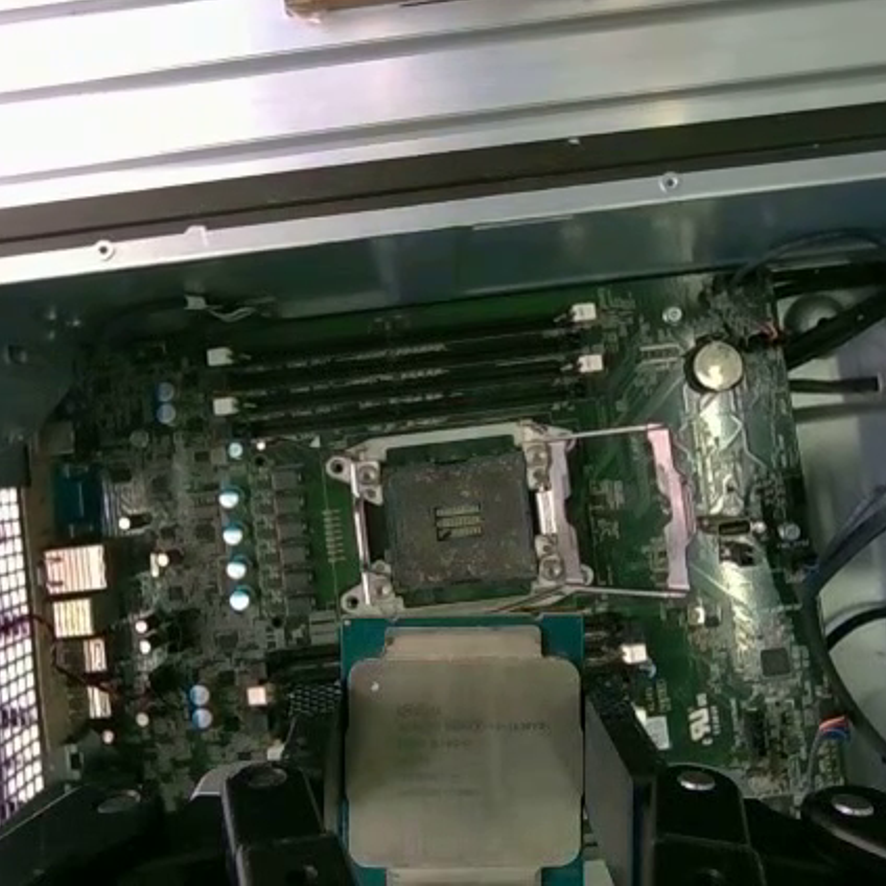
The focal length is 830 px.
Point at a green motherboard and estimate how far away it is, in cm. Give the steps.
Location: (289, 477)
Edge pixels: (112, 589), (806, 537)
Apparent size = √((806 - 112)² + (589 - 537)²) = 696 px
Physical size ≈ 28.4 cm
Distance = focal length × physical size / apparent size = 830 × 28.4 / 696 = 33.9 cm
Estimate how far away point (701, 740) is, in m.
0.334
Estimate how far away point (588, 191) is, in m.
0.199
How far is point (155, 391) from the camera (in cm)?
34.6
